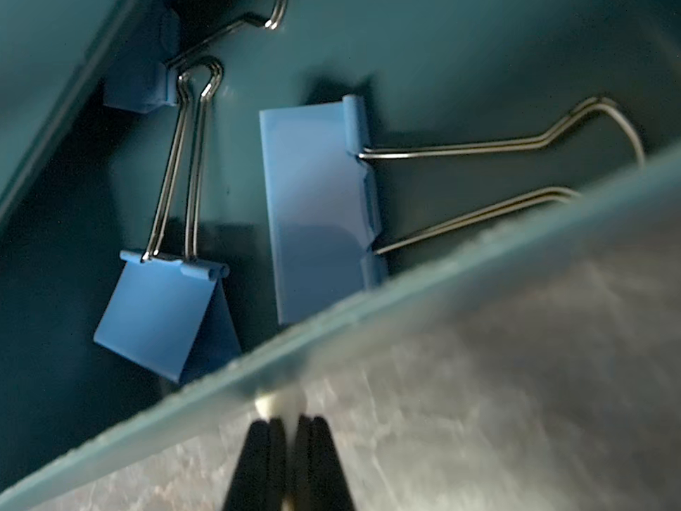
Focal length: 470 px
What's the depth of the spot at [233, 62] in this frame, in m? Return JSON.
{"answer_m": 0.142}
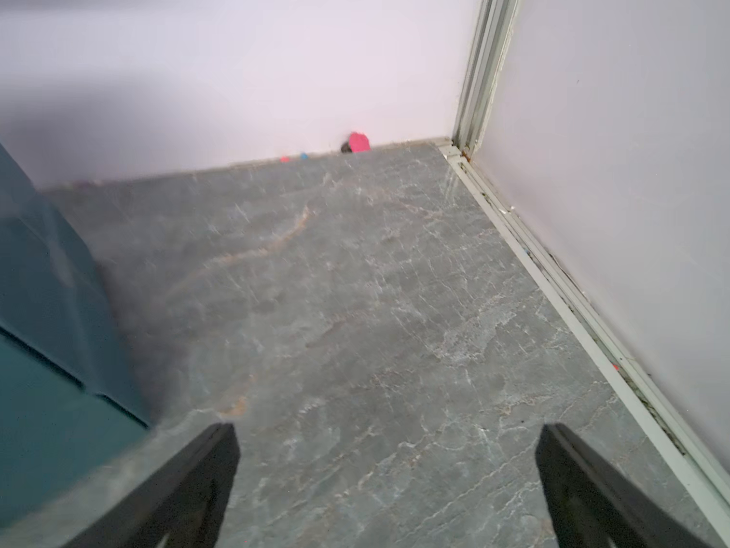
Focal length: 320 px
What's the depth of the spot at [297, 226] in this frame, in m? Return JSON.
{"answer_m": 0.391}
